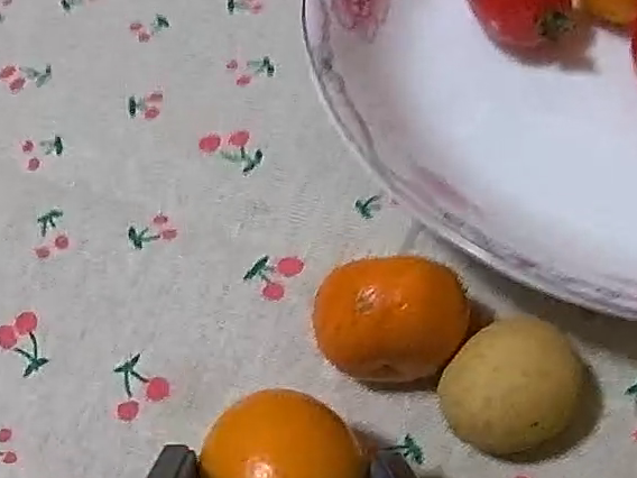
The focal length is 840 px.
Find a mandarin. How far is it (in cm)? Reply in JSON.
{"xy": [388, 316], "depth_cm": 17.0}
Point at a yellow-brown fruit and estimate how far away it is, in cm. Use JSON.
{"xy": [513, 398], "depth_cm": 16.2}
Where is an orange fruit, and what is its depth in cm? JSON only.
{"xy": [282, 475], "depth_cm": 13.5}
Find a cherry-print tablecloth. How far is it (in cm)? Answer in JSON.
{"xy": [2, 192], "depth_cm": 24.0}
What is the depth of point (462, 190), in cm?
19.3
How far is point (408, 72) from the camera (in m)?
0.22
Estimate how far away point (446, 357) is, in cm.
17.5
